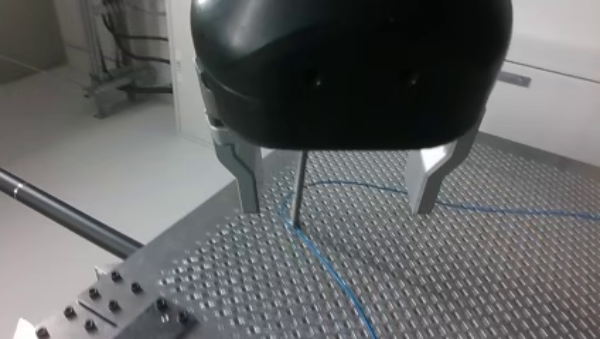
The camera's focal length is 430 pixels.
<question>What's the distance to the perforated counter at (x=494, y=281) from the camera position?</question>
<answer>It's roughly 21.2in from the lens.</answer>
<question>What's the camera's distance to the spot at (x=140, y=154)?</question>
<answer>It's 74.9in away.</answer>
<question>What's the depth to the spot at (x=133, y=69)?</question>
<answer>Somewhere near 86.9in.</answer>
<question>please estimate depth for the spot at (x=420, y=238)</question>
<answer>Roughly 23.4in.</answer>
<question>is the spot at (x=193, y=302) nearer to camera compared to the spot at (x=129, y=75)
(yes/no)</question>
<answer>yes</answer>
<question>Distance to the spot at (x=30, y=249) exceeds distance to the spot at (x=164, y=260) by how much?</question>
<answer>Depth difference is 35.7in.</answer>
